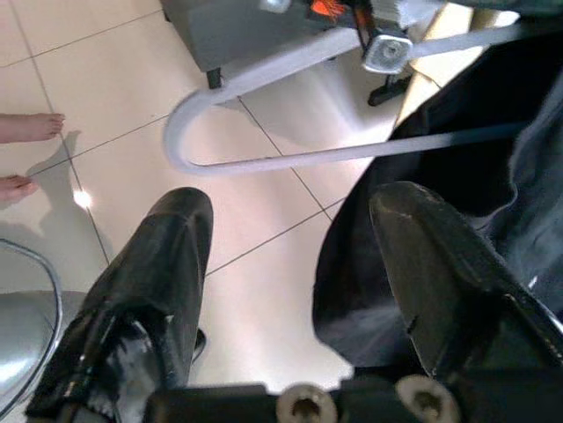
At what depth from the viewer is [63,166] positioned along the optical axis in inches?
40.58

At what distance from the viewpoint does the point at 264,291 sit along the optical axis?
86.1 cm

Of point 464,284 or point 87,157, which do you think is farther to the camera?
point 87,157

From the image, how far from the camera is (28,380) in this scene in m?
0.28

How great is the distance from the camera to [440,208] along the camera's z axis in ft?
0.25

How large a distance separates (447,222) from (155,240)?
0.06m

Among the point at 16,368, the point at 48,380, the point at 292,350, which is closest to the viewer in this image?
the point at 48,380

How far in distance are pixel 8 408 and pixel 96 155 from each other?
0.88 metres

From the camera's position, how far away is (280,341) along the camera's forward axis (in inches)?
32.04

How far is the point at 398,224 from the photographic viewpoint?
0.275 ft

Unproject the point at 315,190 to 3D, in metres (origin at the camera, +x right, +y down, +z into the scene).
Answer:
(0.091, -0.047, 0.962)

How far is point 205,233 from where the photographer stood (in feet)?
0.30

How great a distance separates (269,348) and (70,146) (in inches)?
32.91

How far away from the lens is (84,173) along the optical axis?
1.02 metres

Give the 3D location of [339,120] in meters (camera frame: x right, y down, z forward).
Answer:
(0.175, -0.263, 1.058)

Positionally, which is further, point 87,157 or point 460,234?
point 87,157

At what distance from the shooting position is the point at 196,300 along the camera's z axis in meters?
0.08

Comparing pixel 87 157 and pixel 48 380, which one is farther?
pixel 87 157

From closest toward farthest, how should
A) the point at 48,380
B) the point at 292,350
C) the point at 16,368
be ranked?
the point at 48,380 < the point at 16,368 < the point at 292,350

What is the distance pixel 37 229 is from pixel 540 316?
1.12m

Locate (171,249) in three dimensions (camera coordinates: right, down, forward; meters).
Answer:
(-0.021, 0.008, 0.068)

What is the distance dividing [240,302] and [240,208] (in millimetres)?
248
